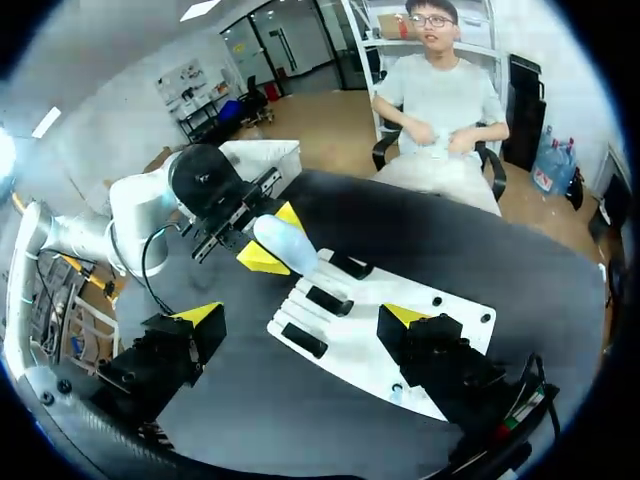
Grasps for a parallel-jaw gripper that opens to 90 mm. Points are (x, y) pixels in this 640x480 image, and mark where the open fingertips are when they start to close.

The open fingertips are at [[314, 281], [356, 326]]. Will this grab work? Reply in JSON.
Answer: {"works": true}

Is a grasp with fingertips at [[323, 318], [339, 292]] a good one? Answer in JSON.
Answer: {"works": true}

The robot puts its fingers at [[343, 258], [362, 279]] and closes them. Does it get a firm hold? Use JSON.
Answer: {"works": false, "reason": "too_narrow"}

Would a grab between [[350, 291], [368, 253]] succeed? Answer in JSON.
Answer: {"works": true}

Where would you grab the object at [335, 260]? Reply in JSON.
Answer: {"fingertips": [[345, 281], [360, 256]]}

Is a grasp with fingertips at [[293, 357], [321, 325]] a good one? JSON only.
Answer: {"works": true}

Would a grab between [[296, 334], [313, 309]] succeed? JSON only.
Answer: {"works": false, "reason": "finger_hits_object"}

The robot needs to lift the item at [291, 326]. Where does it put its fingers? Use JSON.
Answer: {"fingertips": [[299, 354], [317, 328]]}

